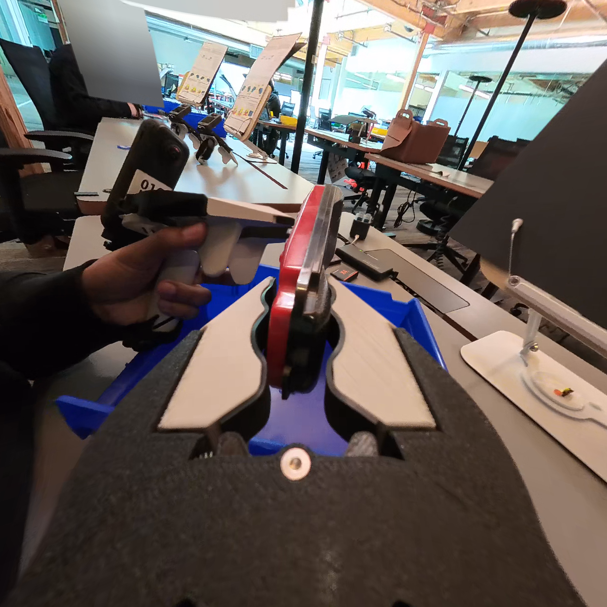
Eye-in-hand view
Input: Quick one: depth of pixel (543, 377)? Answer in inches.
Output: about 14.9 inches
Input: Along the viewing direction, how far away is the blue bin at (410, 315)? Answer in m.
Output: about 0.319 metres
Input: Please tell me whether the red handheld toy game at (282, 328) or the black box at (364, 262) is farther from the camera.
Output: the black box
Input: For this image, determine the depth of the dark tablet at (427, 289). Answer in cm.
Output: about 56.3 centimetres
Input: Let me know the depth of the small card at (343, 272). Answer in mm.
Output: about 532 millimetres
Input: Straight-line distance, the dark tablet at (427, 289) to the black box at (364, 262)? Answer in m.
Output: about 0.150 metres
